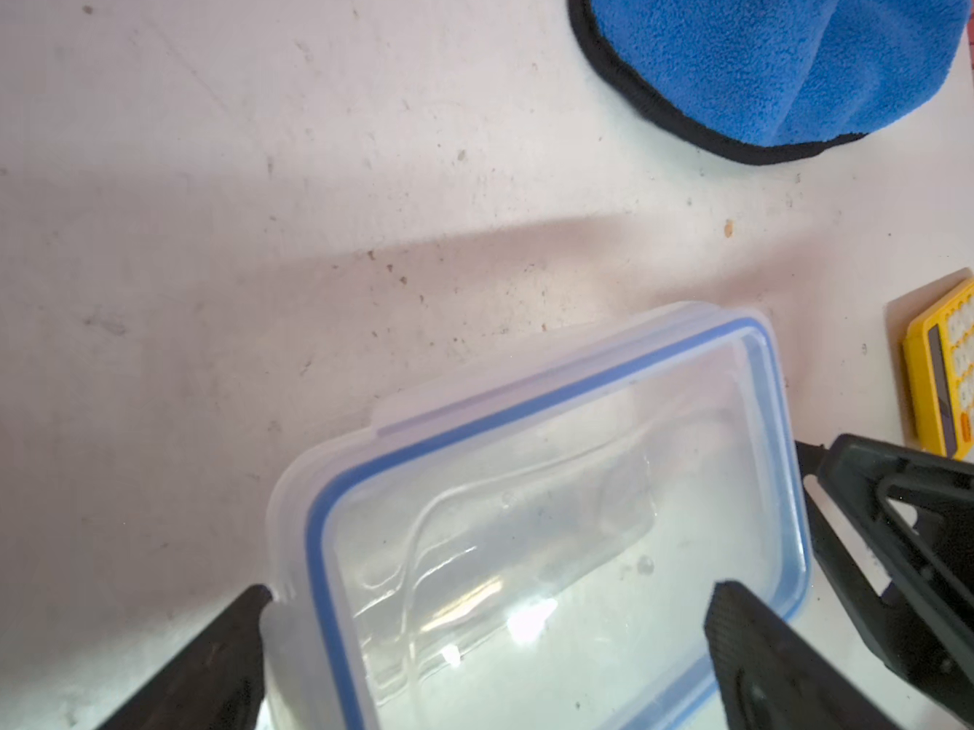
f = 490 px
Is the tool center point of the end effector to the right of the blue cloth @ 788,18?
no
are the fingers sitting to the left of the yellow calculator @ 952,348?
yes
The yellow calculator @ 952,348 is the target. Does the blue cloth @ 788,18 need to go farther from the camera or closer to it to reach it? Answer with one word.
farther
To get the yellow calculator @ 952,348 to the blue cloth @ 788,18, which way does it have to go in the frame: down or up?
up
